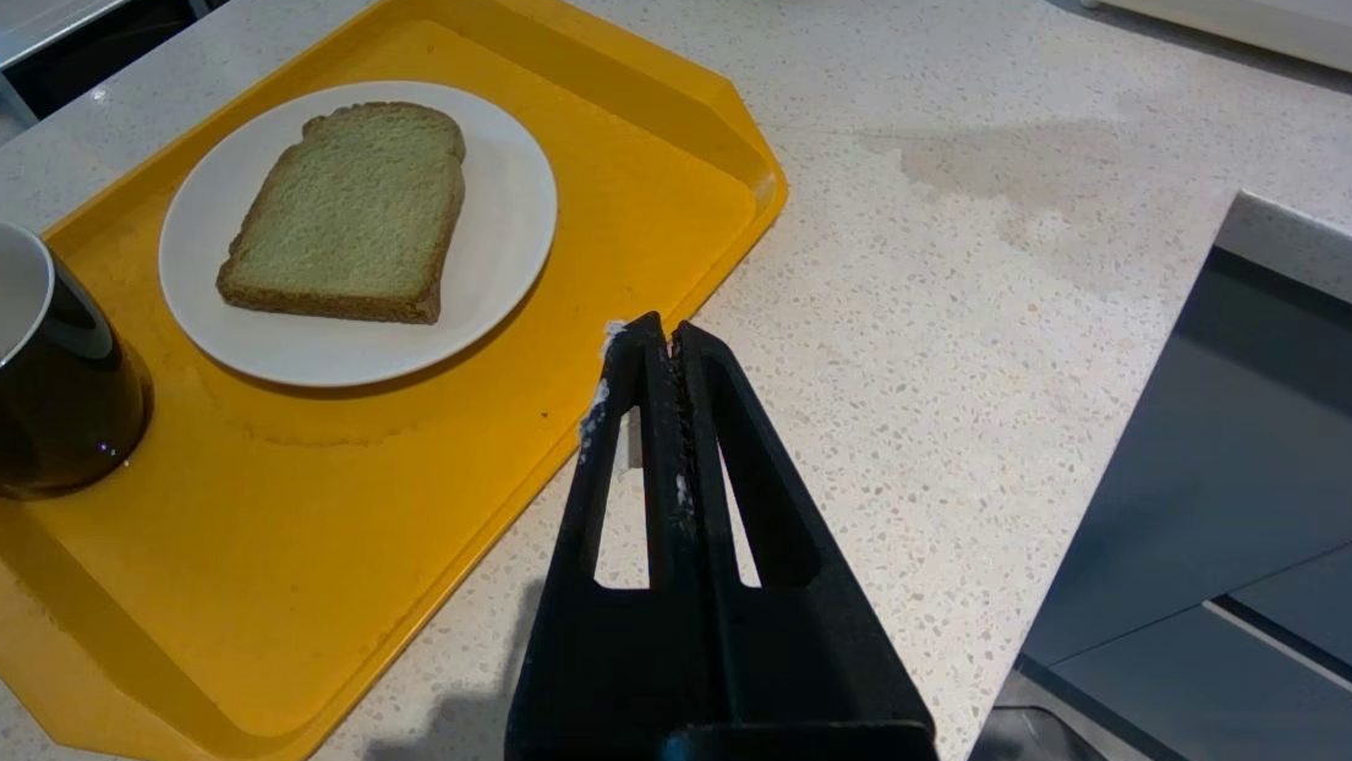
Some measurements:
Suppose a toy car drives from the yellow tray located at (187, 605) straight to the photo's right side. Does it have to cross the middle of the photo?
[A] no
[B] yes
=> B
If only the left half of the picture were blacked out, would the yellow tray located at (187, 605) be mostly blacked out too?
[A] no
[B] yes
=> B
